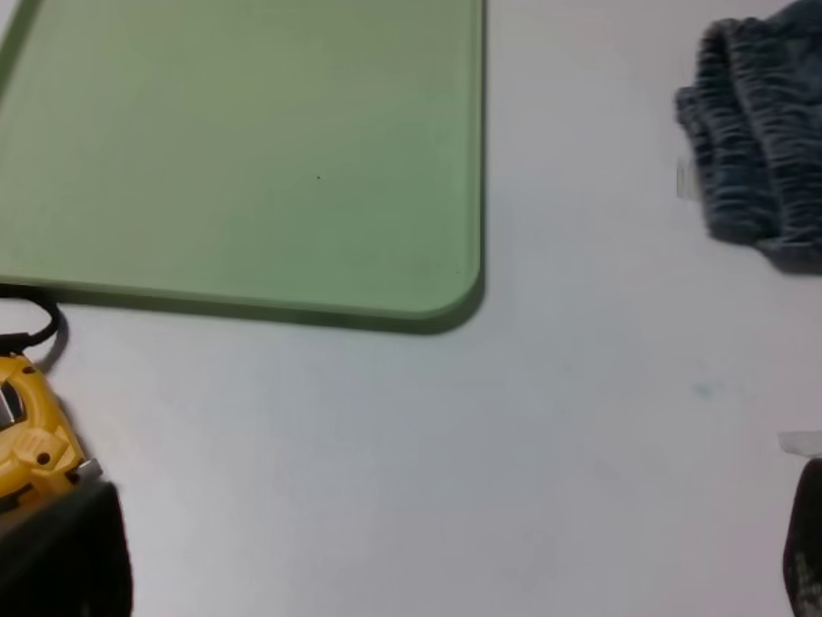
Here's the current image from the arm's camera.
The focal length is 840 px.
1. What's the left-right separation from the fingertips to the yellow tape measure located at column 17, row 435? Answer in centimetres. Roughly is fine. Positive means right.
-16
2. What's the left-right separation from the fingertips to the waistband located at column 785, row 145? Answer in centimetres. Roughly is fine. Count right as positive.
19
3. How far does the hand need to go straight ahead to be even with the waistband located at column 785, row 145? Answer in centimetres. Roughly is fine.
35
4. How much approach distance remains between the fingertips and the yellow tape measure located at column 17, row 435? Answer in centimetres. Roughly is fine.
19
